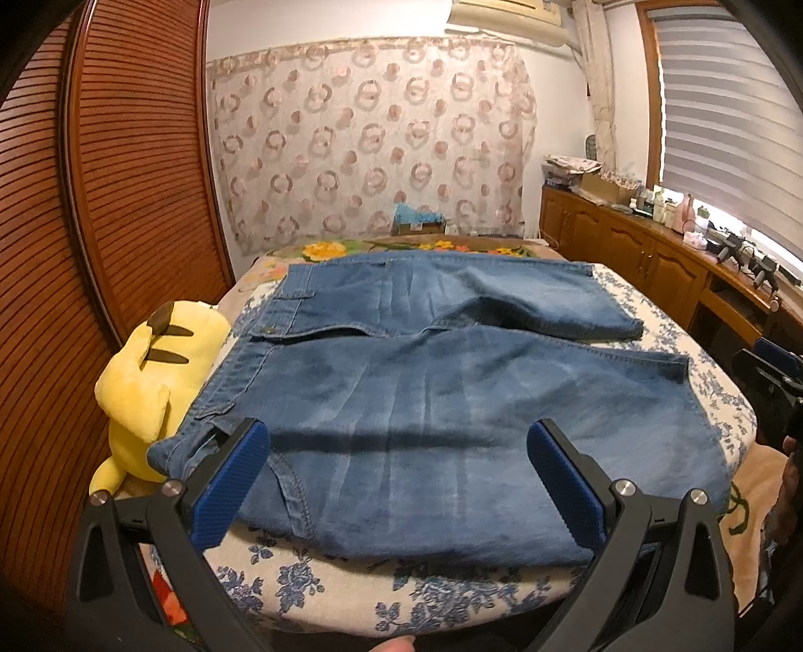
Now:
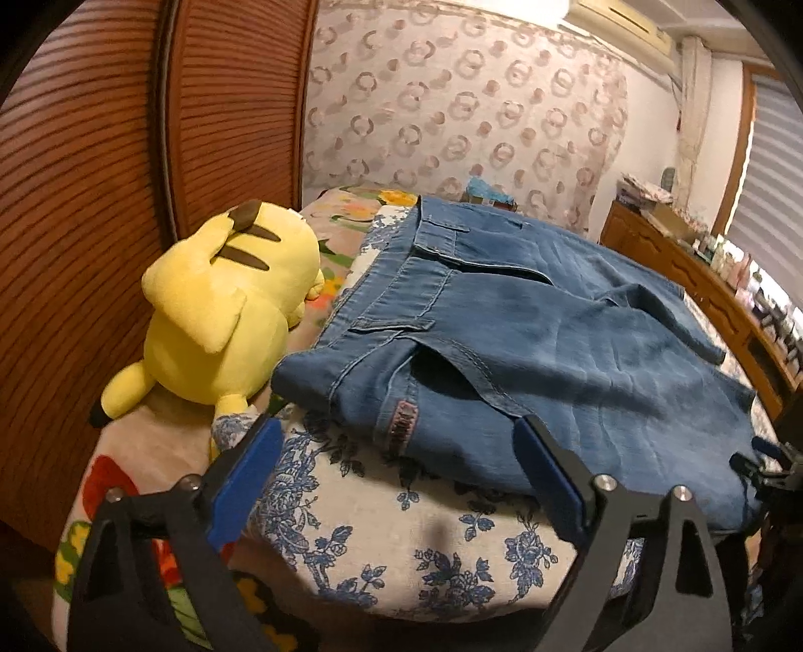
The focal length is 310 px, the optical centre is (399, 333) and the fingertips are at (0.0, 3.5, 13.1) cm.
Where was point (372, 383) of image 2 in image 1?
[181, 458]
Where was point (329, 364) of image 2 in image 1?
[166, 448]
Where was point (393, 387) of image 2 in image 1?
[192, 459]
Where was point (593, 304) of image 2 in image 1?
[410, 340]
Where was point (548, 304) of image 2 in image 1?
[351, 357]
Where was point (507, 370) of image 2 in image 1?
[275, 436]
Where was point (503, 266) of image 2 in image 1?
[318, 330]
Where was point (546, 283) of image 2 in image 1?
[357, 335]
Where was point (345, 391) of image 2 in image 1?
[171, 465]
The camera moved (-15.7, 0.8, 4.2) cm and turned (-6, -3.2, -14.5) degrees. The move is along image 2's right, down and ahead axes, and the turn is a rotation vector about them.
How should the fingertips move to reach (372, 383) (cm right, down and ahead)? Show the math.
In image 1: (181, 458)
Lens distortion: too large to triangulate
Depth: about 15.1 cm
Right of the camera = (x - centre x) * depth / focal length = (372 - 399) * 15.1 / 310 = -1.3 cm
Down from the camera = (y - centre y) * depth / focal length = (383 - 333) * 15.1 / 310 = 2.4 cm
From the fingertips = (right, down, depth) - fingertips = (-1.3, 2.4, 15.1) - (0.0, 3.5, 13.1) = (-1.3, -1.1, 2.0) cm
If I closed now, would that point be between the fingertips? no
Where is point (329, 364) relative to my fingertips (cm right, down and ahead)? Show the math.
In image 1: (166, 448)
Lens distortion: too large to triangulate
Depth: about 16.2 cm
Right of the camera = (x - centre x) * depth / focal length = (329 - 399) * 16.2 / 310 = -3.7 cm
Down from the camera = (y - centre y) * depth / focal length = (364 - 333) * 16.2 / 310 = 1.6 cm
From the fingertips = (right, down, depth) - fingertips = (-3.7, 1.6, 16.2) - (0.0, 3.5, 13.1) = (-3.7, -1.9, 3.1) cm
If I closed now, would that point be between the fingertips? no
